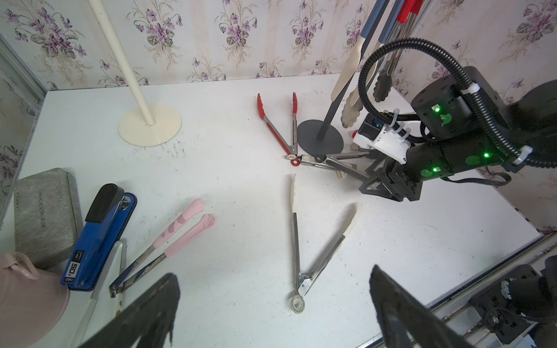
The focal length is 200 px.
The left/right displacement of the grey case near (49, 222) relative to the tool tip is 35.8cm left.
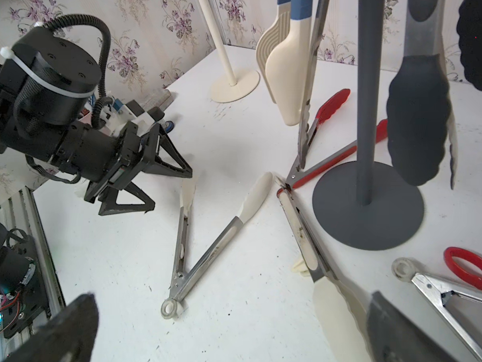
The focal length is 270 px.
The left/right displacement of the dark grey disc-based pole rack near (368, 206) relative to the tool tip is 19.5cm right.
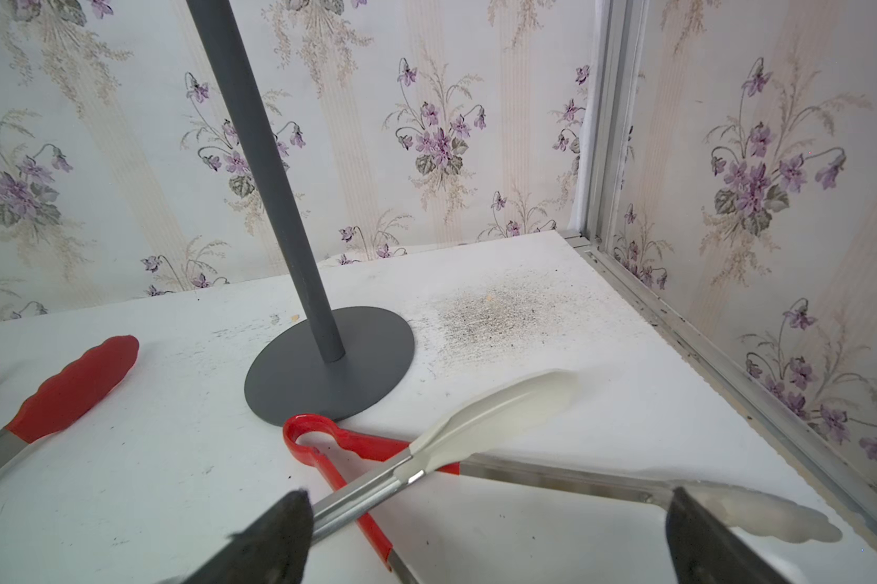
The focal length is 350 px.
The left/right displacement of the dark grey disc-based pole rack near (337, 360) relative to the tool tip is 12.9cm left.
